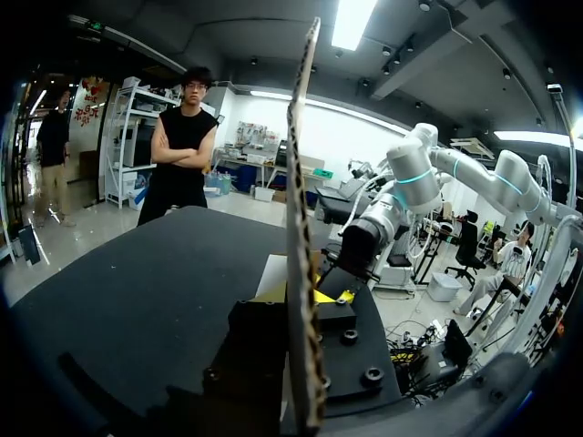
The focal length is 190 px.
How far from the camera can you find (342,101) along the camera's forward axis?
3891 millimetres

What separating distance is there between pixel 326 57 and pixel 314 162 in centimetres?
253.7

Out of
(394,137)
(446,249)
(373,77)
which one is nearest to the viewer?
(373,77)

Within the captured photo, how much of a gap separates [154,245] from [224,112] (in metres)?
4.812

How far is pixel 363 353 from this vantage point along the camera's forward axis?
24.5 centimetres

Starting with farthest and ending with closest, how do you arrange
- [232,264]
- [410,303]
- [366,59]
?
[366,59]
[410,303]
[232,264]

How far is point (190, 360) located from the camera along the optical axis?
17.4 cm

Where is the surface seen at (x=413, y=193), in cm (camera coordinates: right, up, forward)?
(26.8, 4.6, 37.0)

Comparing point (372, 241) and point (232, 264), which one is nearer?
point (372, 241)

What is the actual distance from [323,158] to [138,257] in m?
4.690

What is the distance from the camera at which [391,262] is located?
1607 mm

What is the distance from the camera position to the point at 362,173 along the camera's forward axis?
2036 mm

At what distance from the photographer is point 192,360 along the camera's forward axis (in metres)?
0.174

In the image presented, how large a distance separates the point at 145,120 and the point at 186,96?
93.41 inches

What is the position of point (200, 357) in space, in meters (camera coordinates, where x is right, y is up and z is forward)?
(-0.126, -0.197, 0.186)

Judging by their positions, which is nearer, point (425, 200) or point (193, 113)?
point (425, 200)

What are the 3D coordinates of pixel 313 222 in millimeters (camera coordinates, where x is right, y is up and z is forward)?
(251, -106, 2331)

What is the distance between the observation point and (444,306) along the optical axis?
57.23 inches

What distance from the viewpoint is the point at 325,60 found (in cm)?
303.8

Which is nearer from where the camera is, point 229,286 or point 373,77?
point 229,286

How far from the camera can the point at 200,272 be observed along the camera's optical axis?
14.40 inches

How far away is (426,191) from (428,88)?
4.284m

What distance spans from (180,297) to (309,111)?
16.336 feet
